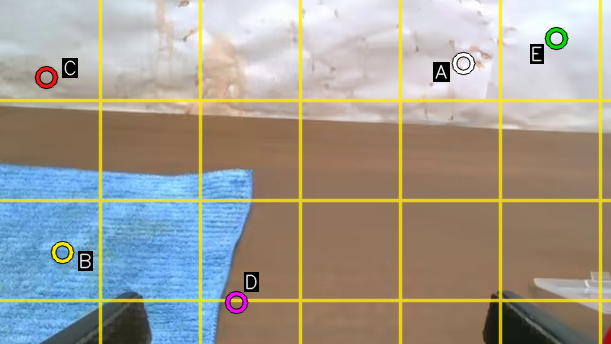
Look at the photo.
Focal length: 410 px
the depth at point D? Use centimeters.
31.3 centimeters
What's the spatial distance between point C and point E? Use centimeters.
73.3 centimeters
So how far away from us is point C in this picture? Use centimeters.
59.5 centimeters
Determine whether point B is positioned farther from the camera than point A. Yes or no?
No
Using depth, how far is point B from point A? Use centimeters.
54.0 centimeters
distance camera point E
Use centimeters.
56.4 centimeters
